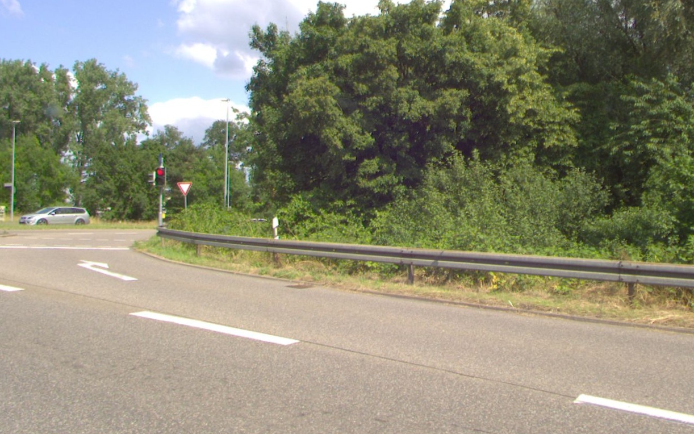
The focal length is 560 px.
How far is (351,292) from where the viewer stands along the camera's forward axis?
10.4 m

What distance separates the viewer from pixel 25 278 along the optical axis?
11.1 m

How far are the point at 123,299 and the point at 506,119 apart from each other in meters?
17.8

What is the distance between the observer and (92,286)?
34.1 feet

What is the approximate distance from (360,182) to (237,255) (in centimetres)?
743

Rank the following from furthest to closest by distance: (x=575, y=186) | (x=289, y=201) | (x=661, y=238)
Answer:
1. (x=289, y=201)
2. (x=575, y=186)
3. (x=661, y=238)

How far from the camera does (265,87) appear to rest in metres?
31.1

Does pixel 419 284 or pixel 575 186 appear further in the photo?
pixel 575 186

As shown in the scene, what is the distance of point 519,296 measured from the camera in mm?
9037

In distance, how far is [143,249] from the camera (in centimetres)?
1942

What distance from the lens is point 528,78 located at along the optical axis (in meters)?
22.2

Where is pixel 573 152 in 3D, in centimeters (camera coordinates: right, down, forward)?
(979, -268, 2325)

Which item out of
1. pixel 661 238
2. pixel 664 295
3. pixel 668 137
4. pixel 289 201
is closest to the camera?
pixel 664 295

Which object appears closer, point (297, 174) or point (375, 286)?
point (375, 286)

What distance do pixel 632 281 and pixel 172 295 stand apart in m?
7.31

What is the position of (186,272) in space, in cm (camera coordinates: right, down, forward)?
(-365, 122, 1328)

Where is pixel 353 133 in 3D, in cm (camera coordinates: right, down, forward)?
(28, -306, 2124)

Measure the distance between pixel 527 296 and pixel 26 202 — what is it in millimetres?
86255

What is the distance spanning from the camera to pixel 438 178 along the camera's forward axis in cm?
1831

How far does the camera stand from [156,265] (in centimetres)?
1466

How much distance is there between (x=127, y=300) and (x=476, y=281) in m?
6.33

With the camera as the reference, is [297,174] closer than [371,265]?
No

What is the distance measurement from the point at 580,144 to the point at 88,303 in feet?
67.0
